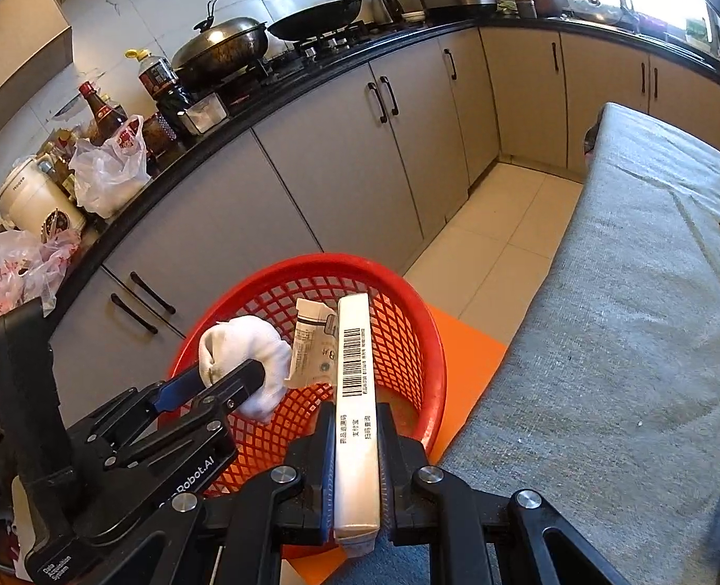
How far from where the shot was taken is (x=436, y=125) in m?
0.993

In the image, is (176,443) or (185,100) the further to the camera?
(185,100)

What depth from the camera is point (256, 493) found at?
6.3 centimetres

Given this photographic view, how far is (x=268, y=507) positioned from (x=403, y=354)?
0.537 feet

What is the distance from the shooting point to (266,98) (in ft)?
1.821

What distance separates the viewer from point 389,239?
1038 millimetres

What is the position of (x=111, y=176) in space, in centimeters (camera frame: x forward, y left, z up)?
(40.2, 41.8, 21.4)

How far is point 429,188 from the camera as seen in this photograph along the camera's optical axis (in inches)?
43.08

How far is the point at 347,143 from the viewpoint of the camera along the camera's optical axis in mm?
757

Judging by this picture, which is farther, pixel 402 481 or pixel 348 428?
pixel 348 428

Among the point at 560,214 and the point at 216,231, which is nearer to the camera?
the point at 216,231

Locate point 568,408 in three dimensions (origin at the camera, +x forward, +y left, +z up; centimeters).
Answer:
(12.1, -9.9, -5.2)

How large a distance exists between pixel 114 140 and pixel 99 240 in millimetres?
211

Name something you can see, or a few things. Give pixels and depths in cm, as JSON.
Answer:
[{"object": "box", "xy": [354, 386], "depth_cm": 11.0}]

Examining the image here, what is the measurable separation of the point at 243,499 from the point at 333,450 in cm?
3.5

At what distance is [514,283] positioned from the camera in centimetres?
102.3

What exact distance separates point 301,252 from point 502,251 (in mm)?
763

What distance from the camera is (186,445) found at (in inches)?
4.22
